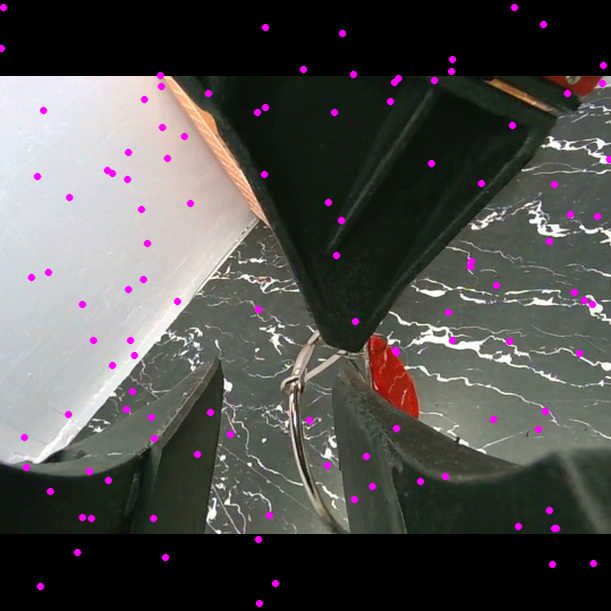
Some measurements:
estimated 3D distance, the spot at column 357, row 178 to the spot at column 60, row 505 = 3 inches
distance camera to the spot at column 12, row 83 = 20 inches
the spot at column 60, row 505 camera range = 2 inches
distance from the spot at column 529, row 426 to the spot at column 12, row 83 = 25 inches
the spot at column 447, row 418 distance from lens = 14 inches
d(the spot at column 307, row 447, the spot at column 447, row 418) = 5 inches
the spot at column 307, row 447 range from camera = 16 inches
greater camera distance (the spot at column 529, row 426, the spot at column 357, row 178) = The spot at column 529, row 426
